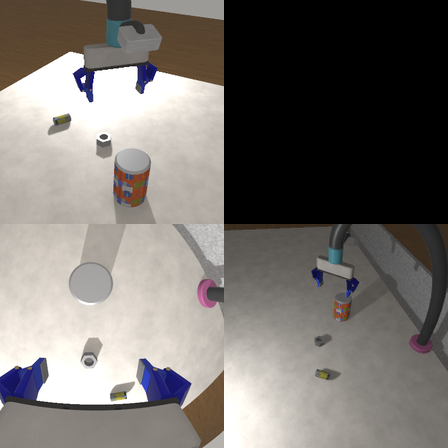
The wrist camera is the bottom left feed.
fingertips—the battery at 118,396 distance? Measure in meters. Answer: 0.29
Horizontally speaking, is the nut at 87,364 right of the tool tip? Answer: No
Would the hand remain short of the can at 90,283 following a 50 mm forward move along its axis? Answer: Yes
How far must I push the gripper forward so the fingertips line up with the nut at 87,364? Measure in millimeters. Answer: 194
